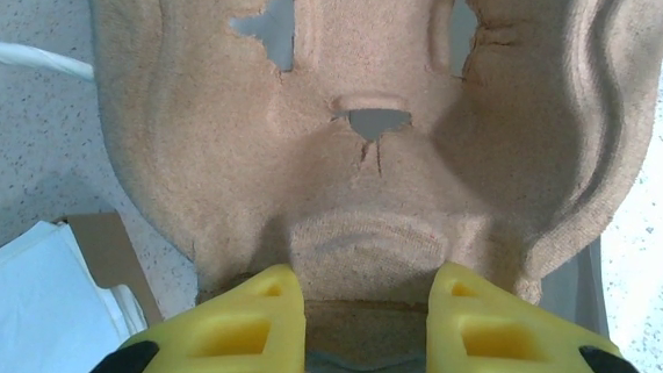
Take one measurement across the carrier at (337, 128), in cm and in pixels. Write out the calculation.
Actual size ≈ 10.0 cm
Edge pixels: (102, 128), (651, 128)
Size in pixels = 651 - 102 = 549 px
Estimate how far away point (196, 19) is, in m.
0.088
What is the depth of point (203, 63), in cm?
9.1
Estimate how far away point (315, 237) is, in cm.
8.6
